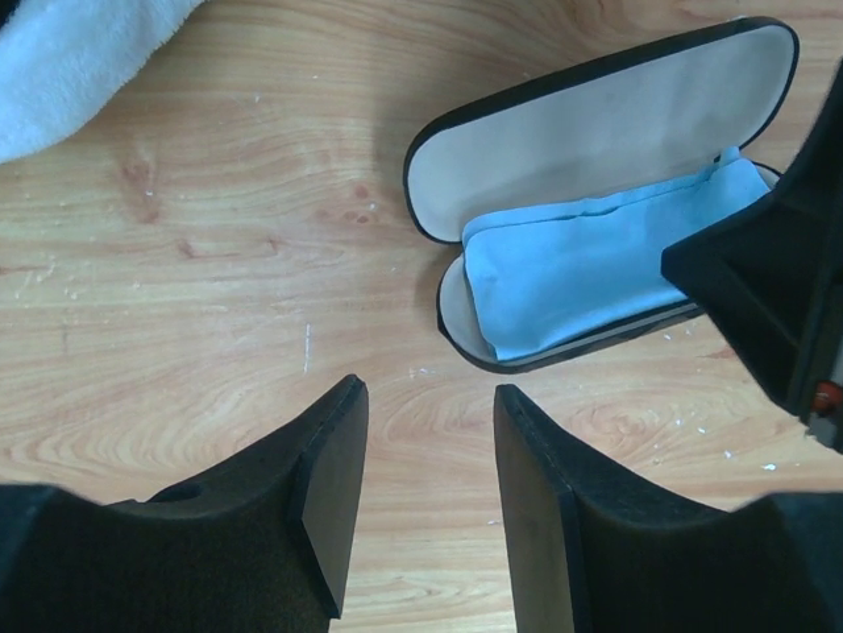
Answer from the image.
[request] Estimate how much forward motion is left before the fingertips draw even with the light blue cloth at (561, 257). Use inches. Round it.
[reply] That'd be 4 inches.
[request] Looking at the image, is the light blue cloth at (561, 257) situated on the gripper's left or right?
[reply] Right, that's it.
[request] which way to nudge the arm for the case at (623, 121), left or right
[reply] The case at (623, 121)? right.
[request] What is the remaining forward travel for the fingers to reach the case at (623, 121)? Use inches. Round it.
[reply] 5 inches from the fingertips.
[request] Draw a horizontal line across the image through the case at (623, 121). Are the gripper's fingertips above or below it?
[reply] The gripper's fingertips appear below the case at (623, 121) in the image.
